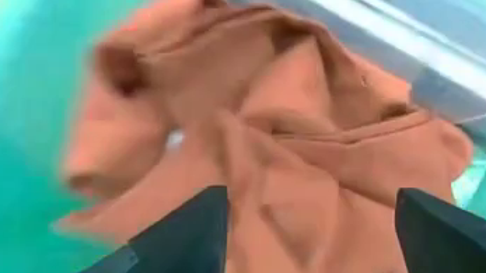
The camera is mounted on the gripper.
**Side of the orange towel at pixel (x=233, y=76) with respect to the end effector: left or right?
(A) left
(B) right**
A

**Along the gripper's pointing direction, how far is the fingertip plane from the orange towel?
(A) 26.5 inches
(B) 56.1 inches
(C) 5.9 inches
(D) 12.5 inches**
C

